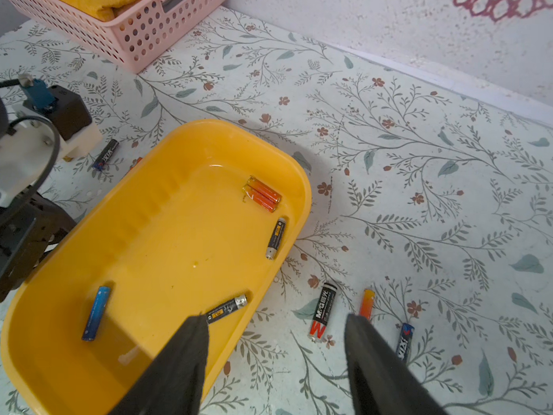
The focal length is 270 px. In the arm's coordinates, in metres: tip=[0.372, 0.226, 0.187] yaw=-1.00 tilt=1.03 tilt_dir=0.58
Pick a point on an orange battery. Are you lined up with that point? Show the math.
Orange battery: pixel (253, 182)
Going straight down, the gripper lands at: (280, 352)
Error right in the image: about -0.031 m
Error up in the image: about 0.158 m
Image right, in the arm's axes = (cos(yaw), sin(yaw)) = (cos(-1.00), sin(-1.00)) = (0.540, -0.841)
Image up, in the arm's axes = (-sin(yaw), cos(yaw)) = (0.841, 0.540)
Move = error right * image right + error up * image up = -0.031 * (0.540, -0.841) + 0.158 * (0.841, 0.540) = (0.116, 0.111) m
Target = tip + move = (0.372, 0.226) + (0.116, 0.111) = (0.488, 0.337) m
Length of the move = sqrt(0.116^2 + 0.111^2) = 0.161 m
Lined up (within 0.02 m)? 0.161 >= 0.02, so no
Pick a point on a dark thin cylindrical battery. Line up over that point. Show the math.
Dark thin cylindrical battery: pixel (237, 302)
Going straight down, the gripper lands at: (280, 352)
Error right in the image: about -0.041 m
Error up in the image: about 0.037 m
Image right, in the arm's axes = (cos(yaw), sin(yaw)) = (cos(-1.00), sin(-1.00)) = (0.540, -0.841)
Image up, in the arm's axes = (-sin(yaw), cos(yaw)) = (0.841, 0.540)
Move = error right * image right + error up * image up = -0.041 * (0.540, -0.841) + 0.037 * (0.841, 0.540) = (0.009, 0.054) m
Target = tip + move = (0.372, 0.226) + (0.009, 0.054) = (0.381, 0.280) m
Length of the move = sqrt(0.009^2 + 0.054^2) = 0.055 m
Lined up already (within 0.02 m)? 0.055 >= 0.02, so no
